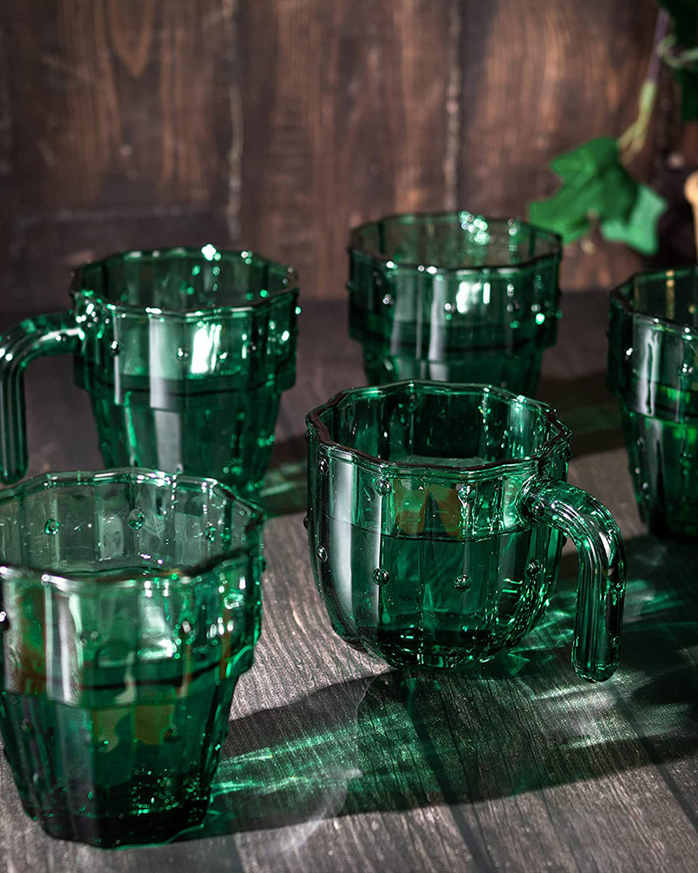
Query: is the emerald green glass near (453,525) thinner than 6 centimeters across
Reply YES or NO.
Result: NO
Query: The stacked green glass mug near (454,298) — how wide is it in reality?
Result: Maybe 9 centimeters.
Query: Based on this photo, what's the distance between the curved glass handle near (592,570) and the emerald green glass near (453,525)?
Result: They're about 5 centimeters apart.
Query: Tell me the distance from the viewpoint to the stacked green glass mug near (454,298).
Result: Approximately 78 centimeters.
